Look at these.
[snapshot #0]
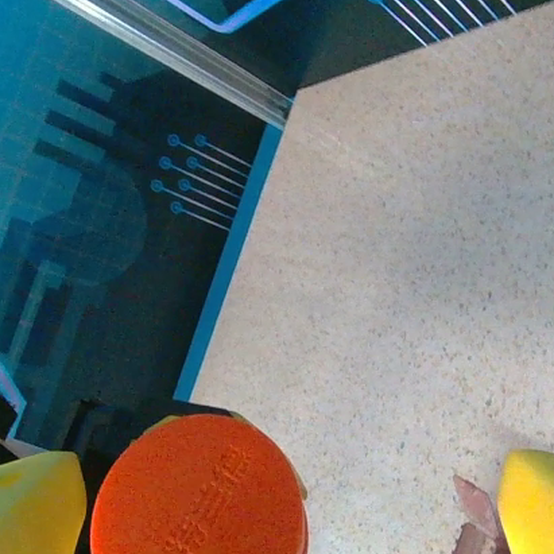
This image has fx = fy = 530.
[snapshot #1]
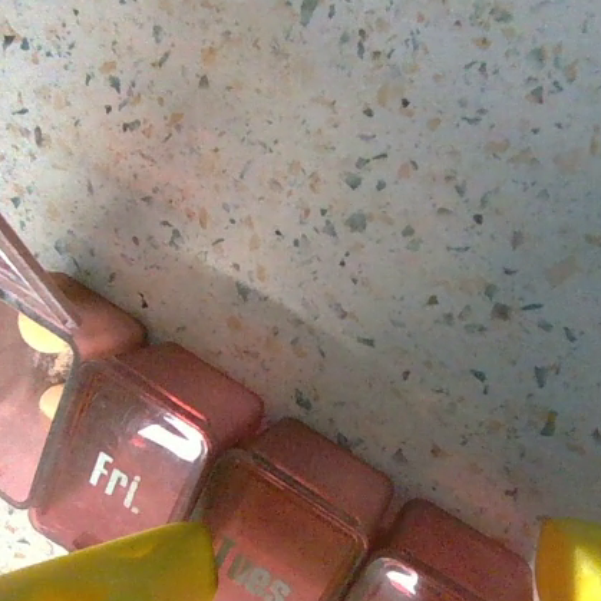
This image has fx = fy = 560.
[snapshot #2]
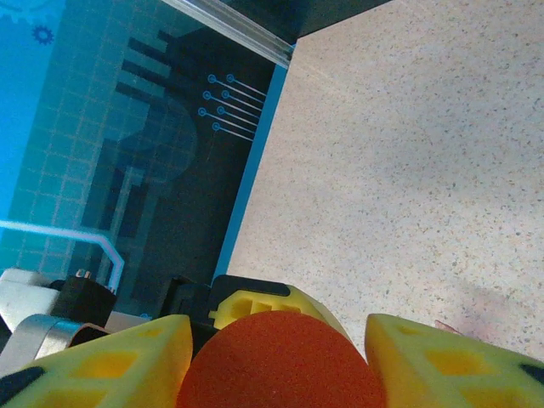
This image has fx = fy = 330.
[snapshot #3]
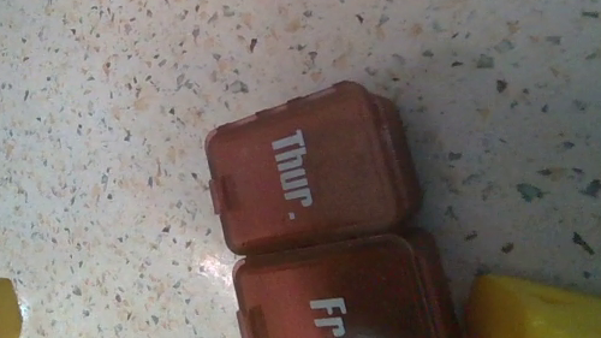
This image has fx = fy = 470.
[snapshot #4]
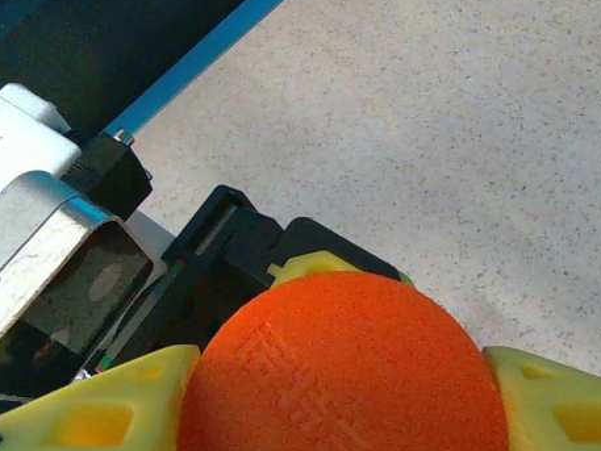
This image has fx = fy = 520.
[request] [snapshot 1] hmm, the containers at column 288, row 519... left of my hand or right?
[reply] left
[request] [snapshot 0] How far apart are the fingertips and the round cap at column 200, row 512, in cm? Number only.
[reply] 3.9
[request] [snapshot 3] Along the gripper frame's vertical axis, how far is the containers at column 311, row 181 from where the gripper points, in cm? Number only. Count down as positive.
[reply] -2.2
